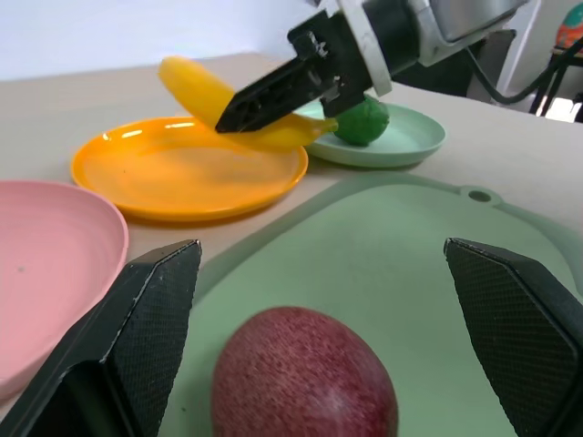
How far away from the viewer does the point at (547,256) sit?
The depth is 24.6 centimetres.
